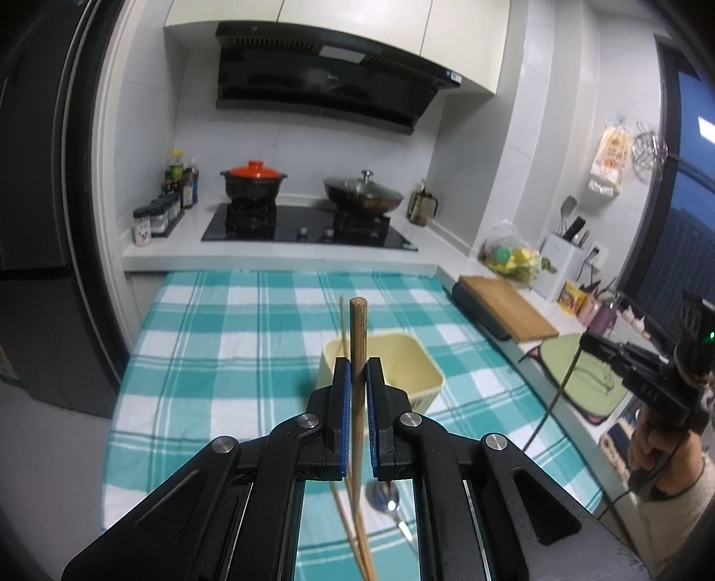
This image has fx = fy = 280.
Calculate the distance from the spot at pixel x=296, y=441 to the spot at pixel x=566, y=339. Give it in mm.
874 mm

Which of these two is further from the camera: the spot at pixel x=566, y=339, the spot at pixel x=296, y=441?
the spot at pixel x=566, y=339

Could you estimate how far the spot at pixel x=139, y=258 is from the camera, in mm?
605 mm

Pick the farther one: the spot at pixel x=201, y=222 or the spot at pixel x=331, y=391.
the spot at pixel x=201, y=222

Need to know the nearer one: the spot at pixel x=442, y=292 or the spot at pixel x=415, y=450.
the spot at pixel x=415, y=450

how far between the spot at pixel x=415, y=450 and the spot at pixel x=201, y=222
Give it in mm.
1028 mm

